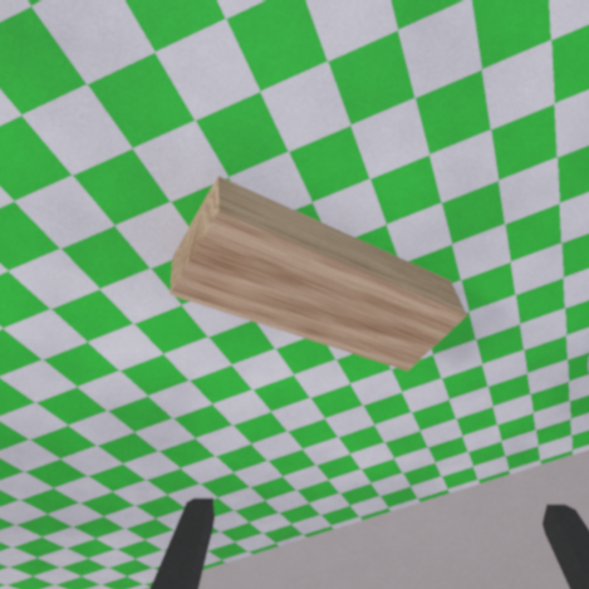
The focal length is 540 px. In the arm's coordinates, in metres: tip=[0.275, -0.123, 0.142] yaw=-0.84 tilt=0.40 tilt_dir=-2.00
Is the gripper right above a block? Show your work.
Block: pixel (310, 279)
Where the gripper would land: (299, 173)
Error right in the picture ≈ 0.001 m
Error up in the picture ≈ -0.028 m
Picture right, in the arm's axes = (cos(yaw), sin(yaw)) = (cos(-0.84), sin(-0.84)) = (0.667, -0.745)
Picture up, in the arm's axes = (-sin(yaw), cos(yaw)) = (0.745, 0.667)
Move = error right × picture right + error up × picture up = 0.001 × (0.667, -0.745) + (-0.028) × (0.745, 0.667) = (-0.020, -0.019) m
New position = tip + move = (0.275, -0.123) + (-0.020, -0.019) = (0.255, -0.142) m
Distance to move = √((-0.020)² + (-0.019)²) = 0.028 m
Lined up (within 0.02 m)? 0.028 ≥ 0.02, so no
